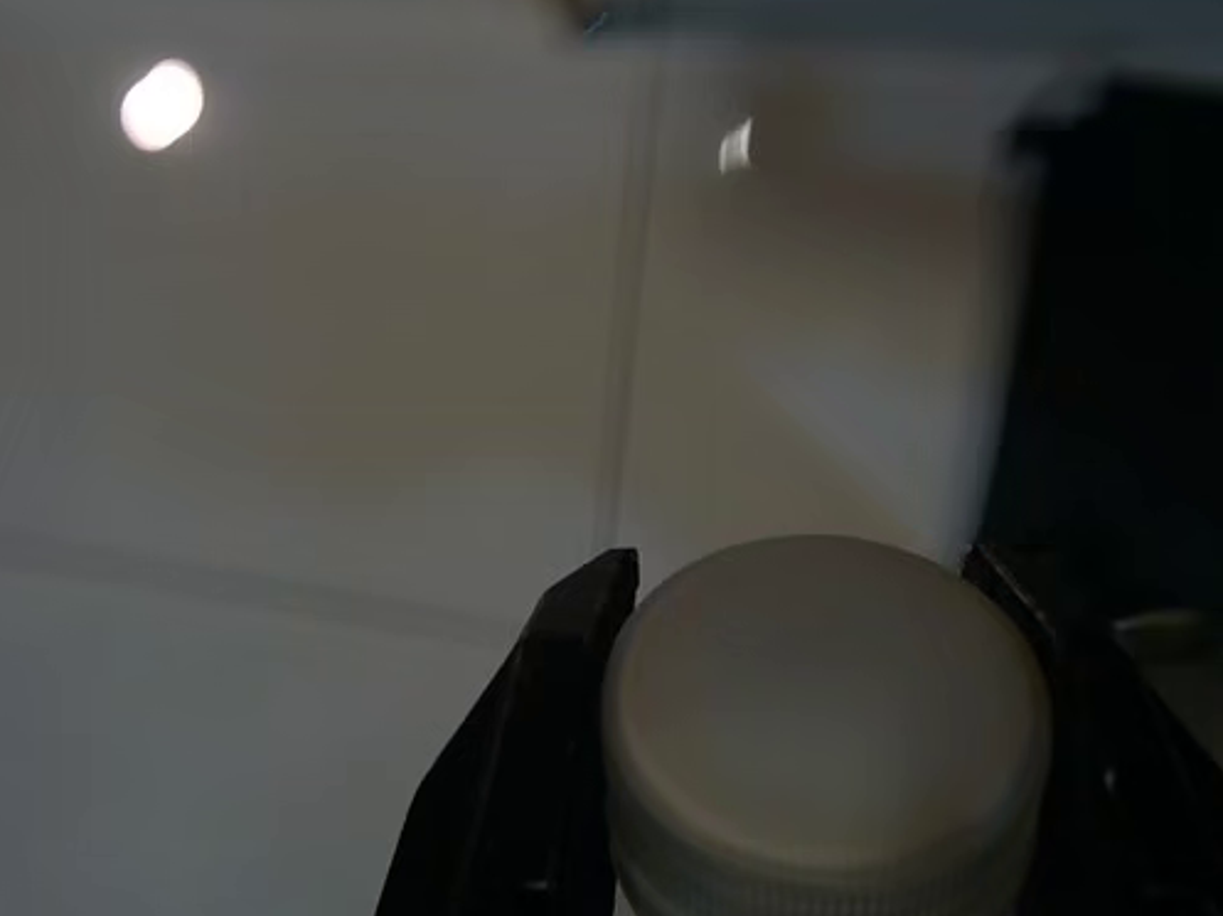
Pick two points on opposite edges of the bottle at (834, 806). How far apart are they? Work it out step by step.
Physical size: about 3.2 cm
Opposite edges: (609, 806), (1037, 806)
Size in the image = 1037 - 609 = 428 px
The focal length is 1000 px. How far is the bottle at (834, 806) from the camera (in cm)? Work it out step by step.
Depth = focal length * physical size / size in the image = 1000 * 3.2 / 428 = 7.5 cm
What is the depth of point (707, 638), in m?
0.084
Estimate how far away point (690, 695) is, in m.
0.079
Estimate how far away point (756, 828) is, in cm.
6.8
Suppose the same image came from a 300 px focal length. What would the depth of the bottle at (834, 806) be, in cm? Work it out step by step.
Depth = focal length * physical size / size in the image = 300 * 3.2 / 428 = 2.2 cm
